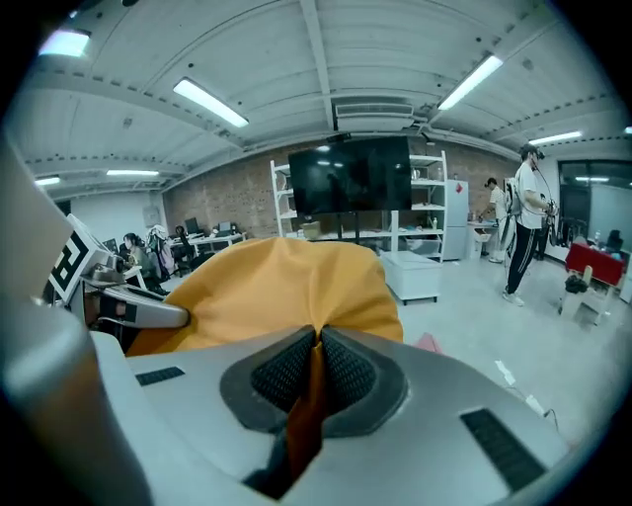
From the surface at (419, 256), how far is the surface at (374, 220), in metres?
It comes to 1.25 metres.
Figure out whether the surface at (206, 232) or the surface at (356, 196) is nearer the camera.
That's the surface at (356, 196).
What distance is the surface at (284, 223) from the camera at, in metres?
The camera is 3.10 metres from the surface at (284, 223).
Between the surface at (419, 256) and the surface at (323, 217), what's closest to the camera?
The surface at (419, 256) is closer to the camera.
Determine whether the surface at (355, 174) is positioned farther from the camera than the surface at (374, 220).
No.
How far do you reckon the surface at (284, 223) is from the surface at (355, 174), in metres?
Roughly 2.07 metres in a straight line.
